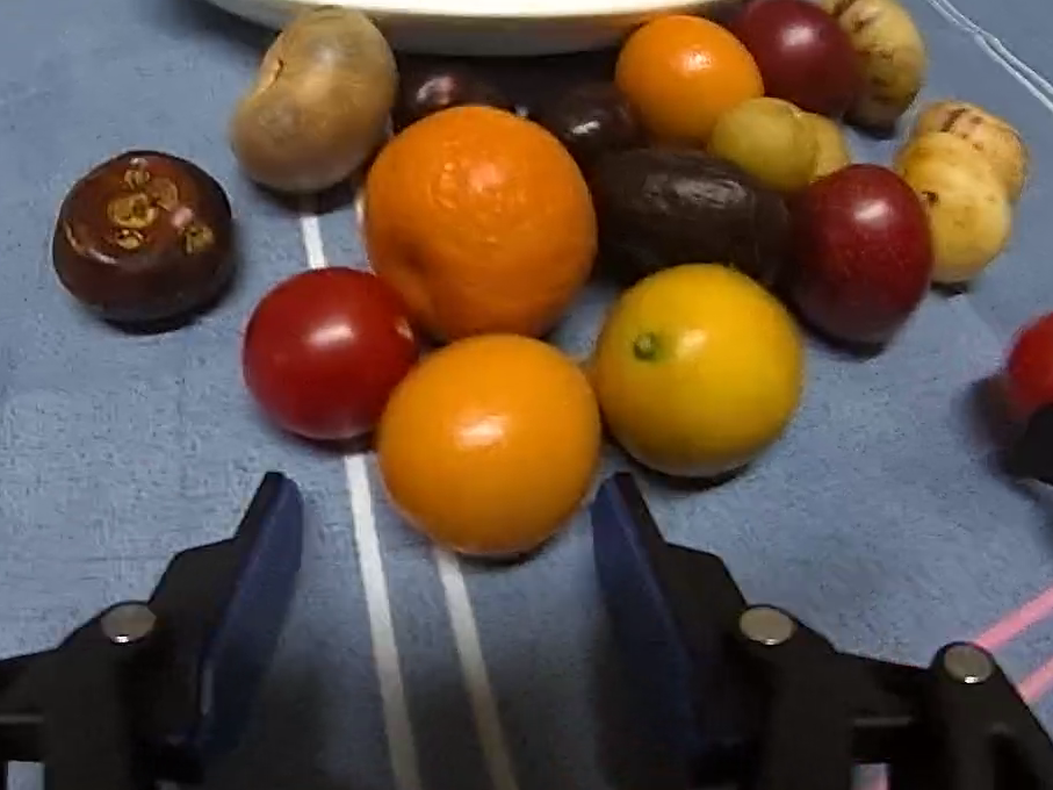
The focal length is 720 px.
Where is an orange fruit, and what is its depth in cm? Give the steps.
Position in the image: (480, 225)
Edge pixels: (364, 229), (593, 213)
Size in the image = √((593 - 364)² + (229 - 213)²) = 230 px
Real size ≈ 4.1 cm
Distance = focal length × real size / size in the image = 720 × 4.1 / 230 = 12.8 cm
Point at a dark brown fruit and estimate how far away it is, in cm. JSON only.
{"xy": [144, 246], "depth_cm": 13.8}
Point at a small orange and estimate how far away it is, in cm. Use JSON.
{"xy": [679, 69], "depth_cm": 16.1}
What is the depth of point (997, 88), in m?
0.22
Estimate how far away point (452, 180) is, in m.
0.12
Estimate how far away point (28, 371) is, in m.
0.14
